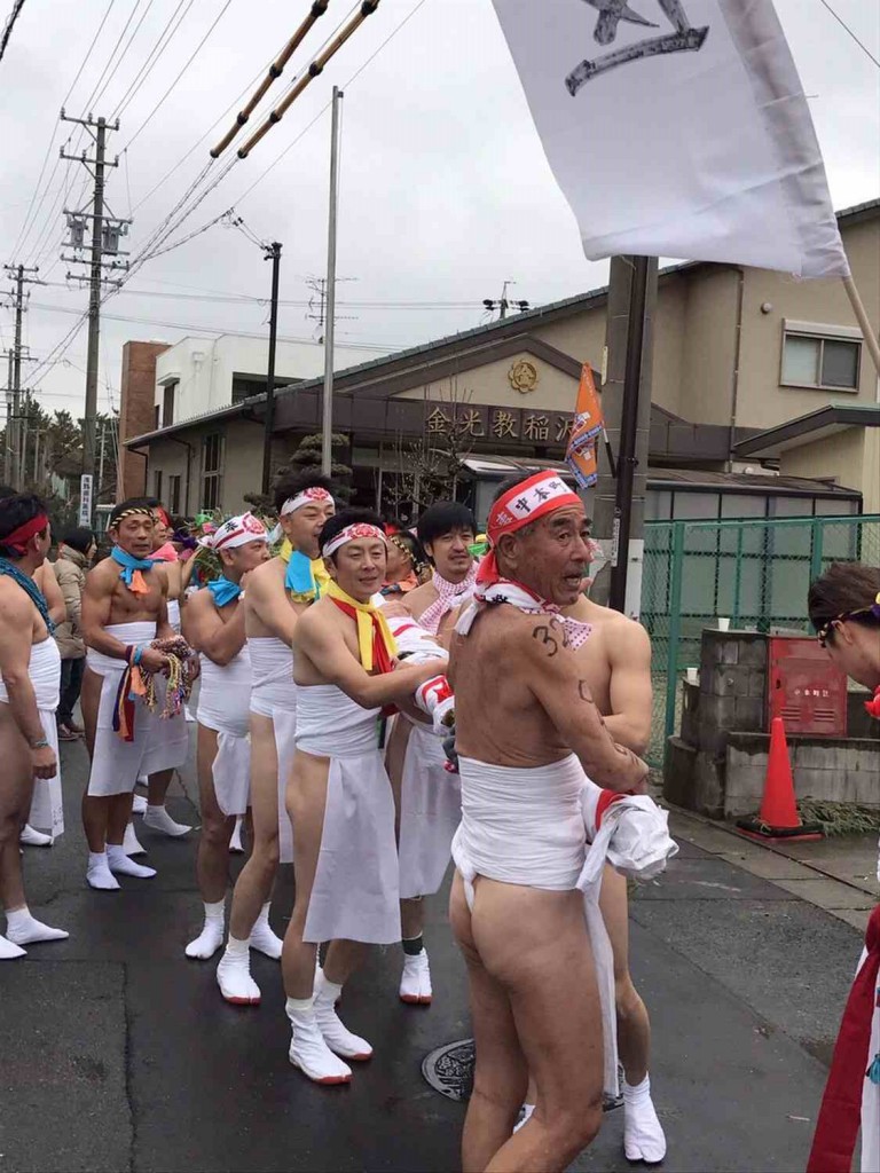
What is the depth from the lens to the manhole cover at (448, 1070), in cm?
404.7
